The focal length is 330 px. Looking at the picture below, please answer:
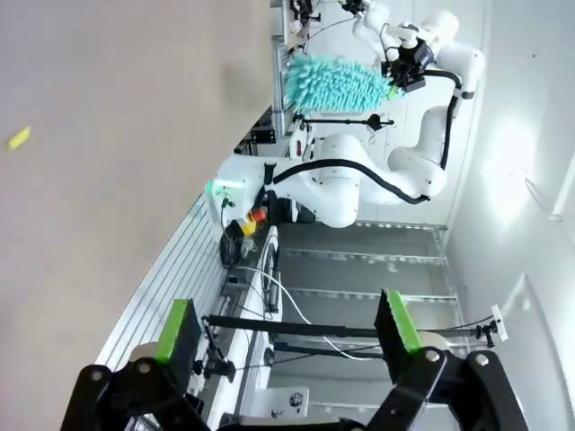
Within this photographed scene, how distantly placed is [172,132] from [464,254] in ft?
10.902

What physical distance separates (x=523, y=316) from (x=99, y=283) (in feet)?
8.120

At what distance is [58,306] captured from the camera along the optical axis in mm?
205

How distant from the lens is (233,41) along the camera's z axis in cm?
54.8

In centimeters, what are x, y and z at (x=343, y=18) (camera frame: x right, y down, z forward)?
(55.3, -198.3, 274.2)

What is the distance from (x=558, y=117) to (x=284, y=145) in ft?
6.370

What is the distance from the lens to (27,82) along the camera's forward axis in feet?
0.519

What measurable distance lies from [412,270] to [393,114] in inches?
64.21

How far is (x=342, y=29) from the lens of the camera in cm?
278.5

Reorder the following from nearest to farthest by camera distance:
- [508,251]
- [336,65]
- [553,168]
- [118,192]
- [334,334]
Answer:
[118,192] → [336,65] → [334,334] → [553,168] → [508,251]

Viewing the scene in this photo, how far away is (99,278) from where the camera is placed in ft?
0.849

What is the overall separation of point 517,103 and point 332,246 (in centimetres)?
236.4

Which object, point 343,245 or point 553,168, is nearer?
point 553,168

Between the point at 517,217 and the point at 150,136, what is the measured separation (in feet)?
8.682

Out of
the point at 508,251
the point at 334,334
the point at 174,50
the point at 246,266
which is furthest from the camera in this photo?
the point at 508,251

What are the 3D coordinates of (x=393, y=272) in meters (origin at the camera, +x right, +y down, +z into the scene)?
(1.109, 0.544, 3.237)

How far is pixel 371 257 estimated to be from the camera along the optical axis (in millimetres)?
3390

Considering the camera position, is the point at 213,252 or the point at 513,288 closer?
the point at 213,252

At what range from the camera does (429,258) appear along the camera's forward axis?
10.996ft

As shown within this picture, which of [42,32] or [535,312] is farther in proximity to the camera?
[535,312]

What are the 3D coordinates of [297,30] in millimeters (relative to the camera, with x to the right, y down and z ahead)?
(64, -1154, 1755)

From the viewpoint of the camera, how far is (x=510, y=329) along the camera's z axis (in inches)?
75.19

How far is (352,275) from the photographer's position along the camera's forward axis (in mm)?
3232
